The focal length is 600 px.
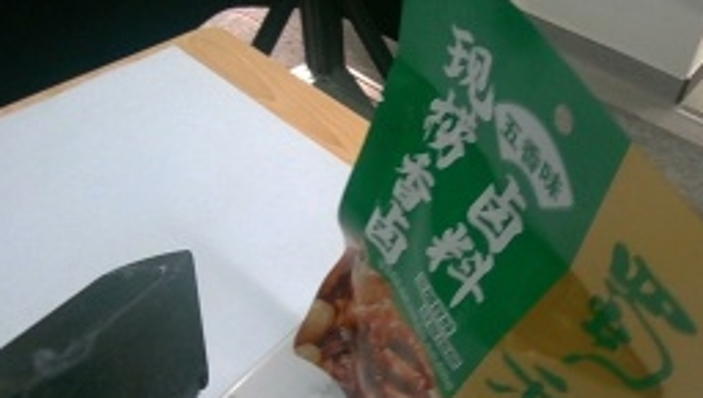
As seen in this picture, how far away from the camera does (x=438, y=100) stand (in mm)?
205

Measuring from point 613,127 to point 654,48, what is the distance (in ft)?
5.194

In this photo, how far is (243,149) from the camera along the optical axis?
0.479 metres

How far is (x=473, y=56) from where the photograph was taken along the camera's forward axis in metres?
0.181

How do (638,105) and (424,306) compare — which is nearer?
(424,306)

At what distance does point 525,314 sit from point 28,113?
46.6cm

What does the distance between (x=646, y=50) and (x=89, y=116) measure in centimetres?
143.7

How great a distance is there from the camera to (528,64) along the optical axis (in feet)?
0.518

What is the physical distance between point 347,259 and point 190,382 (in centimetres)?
19.9

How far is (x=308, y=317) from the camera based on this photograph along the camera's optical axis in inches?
11.97

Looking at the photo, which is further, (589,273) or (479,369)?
(479,369)

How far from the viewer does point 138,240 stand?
16.46 inches

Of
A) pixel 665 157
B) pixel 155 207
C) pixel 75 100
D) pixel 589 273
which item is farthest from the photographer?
pixel 665 157

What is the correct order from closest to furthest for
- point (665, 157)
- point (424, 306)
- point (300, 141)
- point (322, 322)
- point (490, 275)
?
point (490, 275)
point (424, 306)
point (322, 322)
point (300, 141)
point (665, 157)

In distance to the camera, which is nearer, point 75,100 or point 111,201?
point 111,201

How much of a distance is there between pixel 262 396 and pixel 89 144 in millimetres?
263

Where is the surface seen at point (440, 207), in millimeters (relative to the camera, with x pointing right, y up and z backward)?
(32, -3, -207)

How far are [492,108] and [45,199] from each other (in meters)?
0.371

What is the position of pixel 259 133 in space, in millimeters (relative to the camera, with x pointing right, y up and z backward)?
(-70, 51, -491)

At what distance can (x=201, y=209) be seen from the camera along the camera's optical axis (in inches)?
17.14

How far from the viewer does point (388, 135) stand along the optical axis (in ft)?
0.747

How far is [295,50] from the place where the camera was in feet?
5.614

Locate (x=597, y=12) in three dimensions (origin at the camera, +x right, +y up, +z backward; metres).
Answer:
(0.660, 0.504, -1.551)
